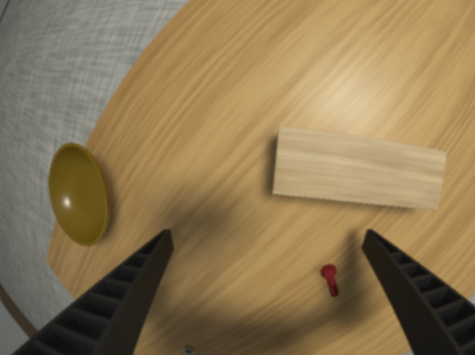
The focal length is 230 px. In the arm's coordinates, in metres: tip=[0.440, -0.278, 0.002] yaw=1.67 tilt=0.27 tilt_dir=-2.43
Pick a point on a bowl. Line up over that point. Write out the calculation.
Bowl: pixel (79, 194)
Going straight down, the gripper lands at: (274, 226)
Error right in the image ≈ -0.167 m
Error up in the image ≈ 0.013 m
Image right, in the arm's axes = (cos(yaw), sin(yaw)) = (cos(1.67), sin(1.67)) = (-0.099, 0.995)
Image up, in the arm's axes = (-sin(yaw), cos(yaw)) = (-0.995, -0.099)
Move = error right × image right + error up × image up = -0.167 × (-0.099, 0.995) + 0.013 × (-0.995, -0.099) = (0.004, -0.167) m
New position = tip + move = (0.440, -0.278) + (0.004, -0.167) = (0.444, -0.445) m
Length of the move = √(0.004² + (-0.167)²) = 0.167 m
Lined up before the move (within 0.02 m)? 0.167 ≥ 0.02, so no
